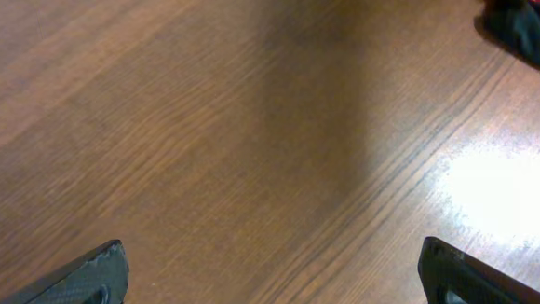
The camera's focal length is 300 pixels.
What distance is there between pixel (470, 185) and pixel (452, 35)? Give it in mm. ~159 mm
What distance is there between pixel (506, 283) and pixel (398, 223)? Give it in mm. ~211 mm
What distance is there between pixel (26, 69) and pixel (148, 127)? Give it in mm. ~122 mm
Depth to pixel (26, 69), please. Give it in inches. ~10.6 in
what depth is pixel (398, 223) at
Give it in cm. ~26.3 cm
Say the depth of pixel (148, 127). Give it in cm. ~26.6 cm
